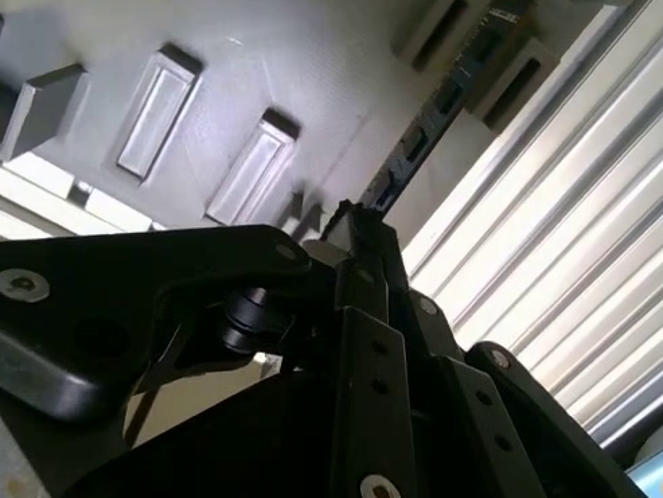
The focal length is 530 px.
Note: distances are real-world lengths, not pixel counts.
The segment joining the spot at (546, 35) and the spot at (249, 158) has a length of 131 mm.
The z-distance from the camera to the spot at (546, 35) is 213 mm.
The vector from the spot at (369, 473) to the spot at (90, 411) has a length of 36 mm.
